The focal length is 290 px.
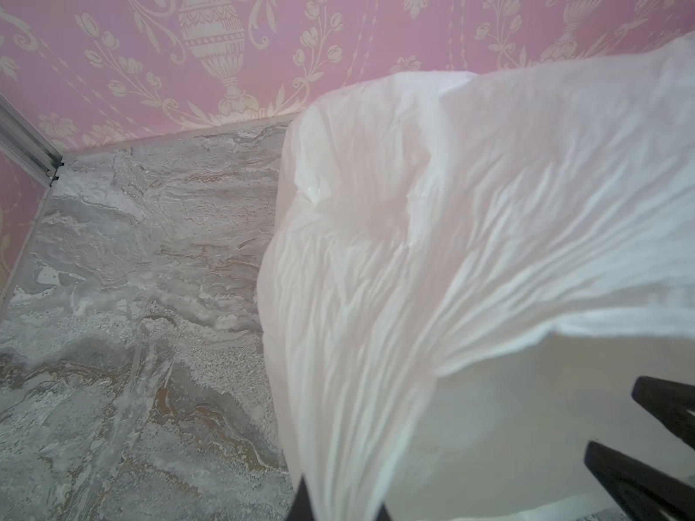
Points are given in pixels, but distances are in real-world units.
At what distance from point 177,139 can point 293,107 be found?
19.2 centimetres

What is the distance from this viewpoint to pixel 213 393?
27.6cm

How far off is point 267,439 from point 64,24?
1.675 feet

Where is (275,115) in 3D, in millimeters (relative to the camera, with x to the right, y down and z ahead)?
(-118, -222, 473)

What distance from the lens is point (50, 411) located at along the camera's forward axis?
0.885 ft

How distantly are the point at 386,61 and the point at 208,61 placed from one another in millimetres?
267

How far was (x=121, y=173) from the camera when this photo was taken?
16.42 inches

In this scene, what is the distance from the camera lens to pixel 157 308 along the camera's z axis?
317 mm

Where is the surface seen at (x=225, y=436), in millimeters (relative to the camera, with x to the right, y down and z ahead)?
(-109, 146, 259)

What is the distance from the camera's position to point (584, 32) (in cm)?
49.6

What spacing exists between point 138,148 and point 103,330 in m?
0.278

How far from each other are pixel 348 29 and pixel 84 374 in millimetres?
510

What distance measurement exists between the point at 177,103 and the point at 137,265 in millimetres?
257

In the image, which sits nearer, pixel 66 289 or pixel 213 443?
pixel 213 443

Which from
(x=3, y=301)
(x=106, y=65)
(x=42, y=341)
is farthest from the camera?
(x=106, y=65)

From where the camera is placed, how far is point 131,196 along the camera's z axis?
395 mm

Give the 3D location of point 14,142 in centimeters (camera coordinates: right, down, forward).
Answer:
(-49.3, -16.3, 41.5)

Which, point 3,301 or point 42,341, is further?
point 3,301

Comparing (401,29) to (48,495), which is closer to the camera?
(48,495)

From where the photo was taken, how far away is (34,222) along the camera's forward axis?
1.275 feet

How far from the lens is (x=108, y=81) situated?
40.3 cm

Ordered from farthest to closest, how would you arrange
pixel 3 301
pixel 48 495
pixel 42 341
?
pixel 3 301 > pixel 42 341 > pixel 48 495

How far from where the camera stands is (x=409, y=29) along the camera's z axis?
43.2 cm
